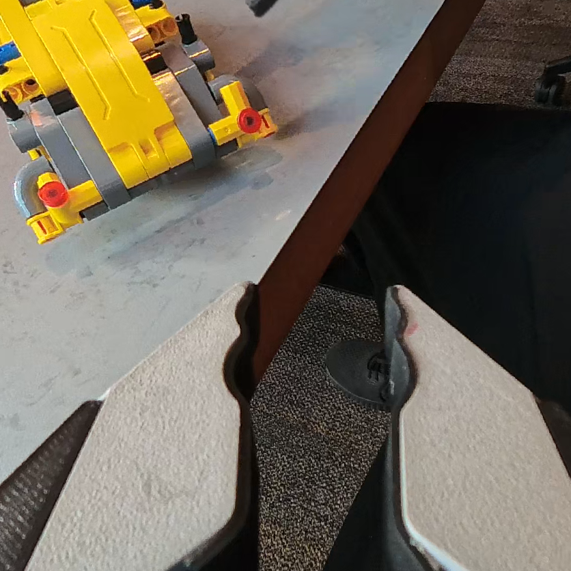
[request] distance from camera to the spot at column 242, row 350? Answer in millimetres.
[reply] Its depth is about 106 millimeters.
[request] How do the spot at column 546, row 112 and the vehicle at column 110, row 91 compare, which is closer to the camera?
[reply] Looks like the vehicle at column 110, row 91.
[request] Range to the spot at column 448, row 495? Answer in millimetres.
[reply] I'd say 72 millimeters.
